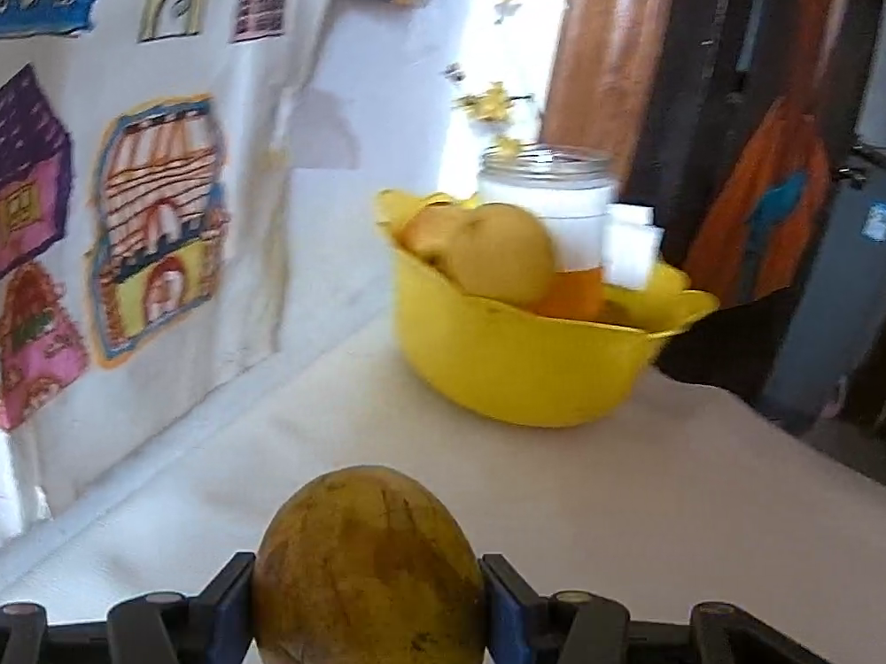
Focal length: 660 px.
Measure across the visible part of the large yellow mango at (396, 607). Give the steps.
Physical span ≈ 4.5 cm
Edge pixels: (252, 607), (484, 607)
Span in pixels = 484 - 252 = 232 px
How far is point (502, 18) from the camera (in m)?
0.407
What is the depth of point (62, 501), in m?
0.249
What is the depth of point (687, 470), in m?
0.392
